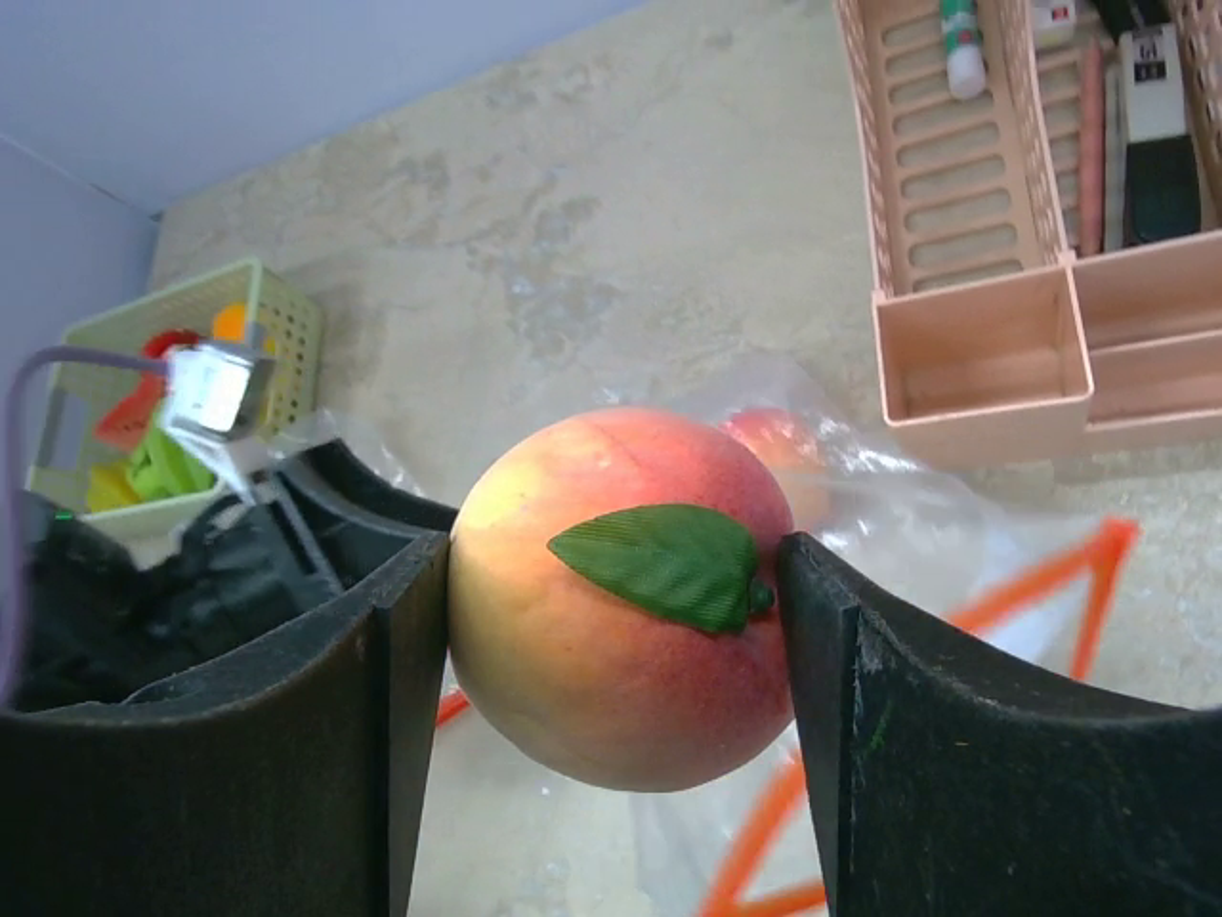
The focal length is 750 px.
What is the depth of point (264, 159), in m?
0.814
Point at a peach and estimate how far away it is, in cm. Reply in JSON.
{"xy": [625, 698], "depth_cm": 12.4}
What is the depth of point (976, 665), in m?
0.082
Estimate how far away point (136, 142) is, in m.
0.796
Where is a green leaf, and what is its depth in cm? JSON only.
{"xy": [680, 562], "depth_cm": 12.6}
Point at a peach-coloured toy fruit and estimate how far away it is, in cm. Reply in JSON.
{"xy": [774, 434], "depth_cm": 45.5}
